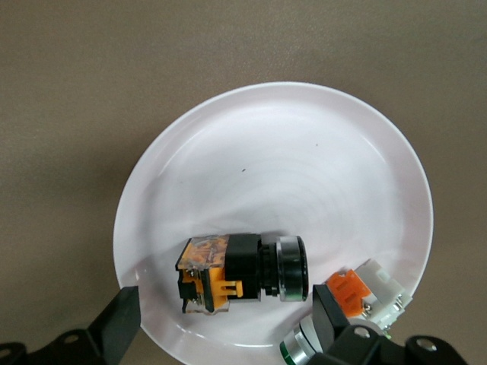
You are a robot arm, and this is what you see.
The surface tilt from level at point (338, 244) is 1°.
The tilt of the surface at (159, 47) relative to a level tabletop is 0°.
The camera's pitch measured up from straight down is 15°.
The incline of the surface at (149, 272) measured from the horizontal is 36°.
